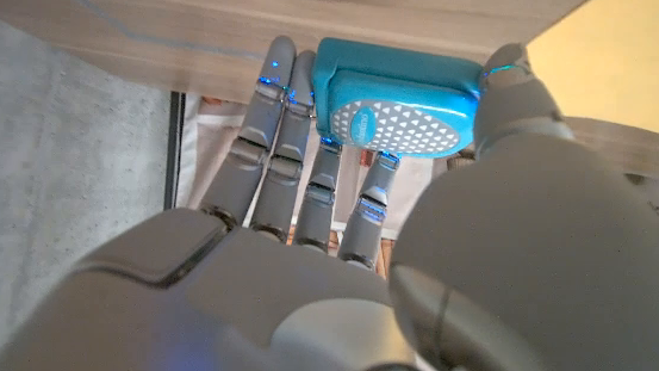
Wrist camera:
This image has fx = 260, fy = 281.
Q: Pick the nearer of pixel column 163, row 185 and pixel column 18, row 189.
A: pixel column 18, row 189
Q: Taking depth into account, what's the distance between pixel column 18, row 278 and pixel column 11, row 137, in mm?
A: roughly 220 mm
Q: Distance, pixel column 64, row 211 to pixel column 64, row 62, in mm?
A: roughly 251 mm
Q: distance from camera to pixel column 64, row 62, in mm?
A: roughly 450 mm
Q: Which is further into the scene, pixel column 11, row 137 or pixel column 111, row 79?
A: pixel column 111, row 79
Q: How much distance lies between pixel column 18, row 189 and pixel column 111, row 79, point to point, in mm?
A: roughly 240 mm
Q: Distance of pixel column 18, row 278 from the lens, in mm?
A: roughly 435 mm
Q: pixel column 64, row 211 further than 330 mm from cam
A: yes
